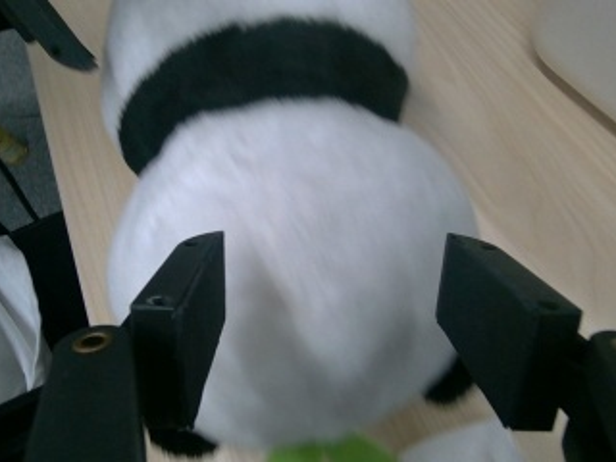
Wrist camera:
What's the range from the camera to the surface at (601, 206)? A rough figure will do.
about 225 mm
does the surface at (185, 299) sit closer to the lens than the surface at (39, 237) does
yes
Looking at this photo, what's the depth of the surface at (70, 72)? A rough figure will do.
about 310 mm
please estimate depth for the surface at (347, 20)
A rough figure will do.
about 150 mm
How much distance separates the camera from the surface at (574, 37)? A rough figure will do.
about 227 mm
